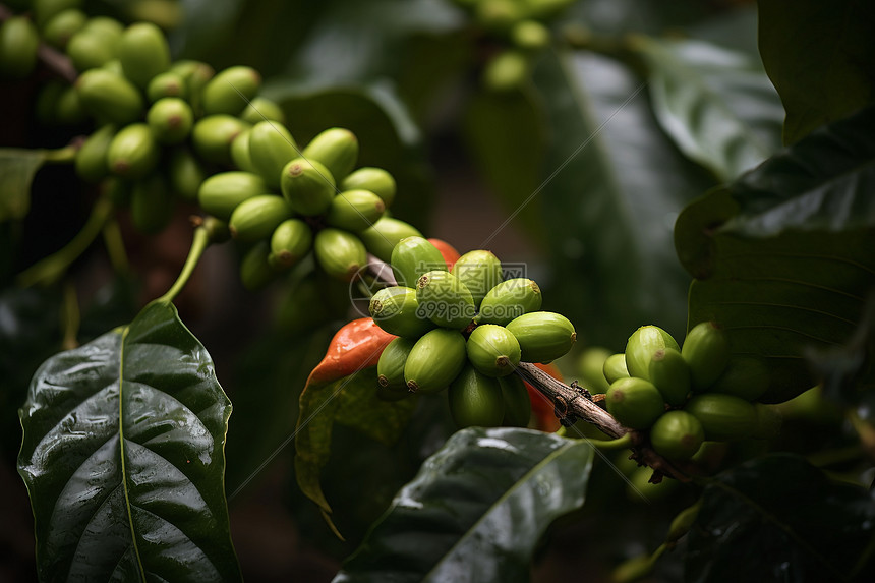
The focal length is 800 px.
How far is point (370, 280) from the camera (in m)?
0.153
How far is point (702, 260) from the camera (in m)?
0.134
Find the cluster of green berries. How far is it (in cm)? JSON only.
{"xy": [463, 333], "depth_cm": 13.8}
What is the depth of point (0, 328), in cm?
20.6
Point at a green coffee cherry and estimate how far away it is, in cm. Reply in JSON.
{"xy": [542, 336], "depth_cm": 13.0}
